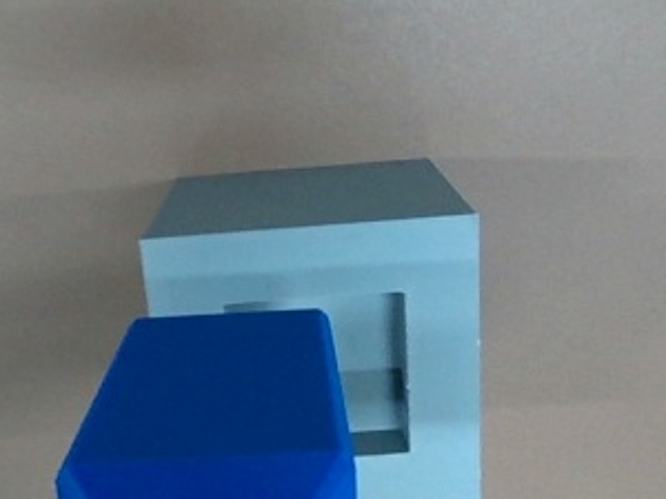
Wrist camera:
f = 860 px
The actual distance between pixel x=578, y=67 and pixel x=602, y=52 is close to 9 millimetres.
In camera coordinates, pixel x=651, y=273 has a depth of 316 millimetres.
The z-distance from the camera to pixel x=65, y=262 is 305 millimetres.
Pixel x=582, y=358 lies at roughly 325 millimetres from the camera.
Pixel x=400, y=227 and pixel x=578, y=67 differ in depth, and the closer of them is pixel x=400, y=227.
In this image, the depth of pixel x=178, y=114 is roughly 292 millimetres.
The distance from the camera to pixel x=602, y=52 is 293 millimetres.
